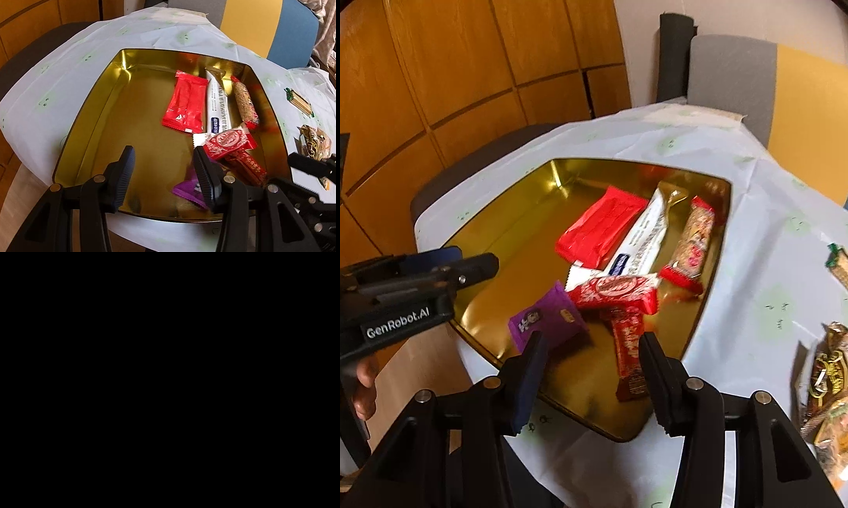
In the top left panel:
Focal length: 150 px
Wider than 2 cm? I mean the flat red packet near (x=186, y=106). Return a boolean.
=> True
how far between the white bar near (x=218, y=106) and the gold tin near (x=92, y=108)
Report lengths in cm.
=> 20.0
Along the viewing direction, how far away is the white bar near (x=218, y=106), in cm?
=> 24.6
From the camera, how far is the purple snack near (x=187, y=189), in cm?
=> 15.3
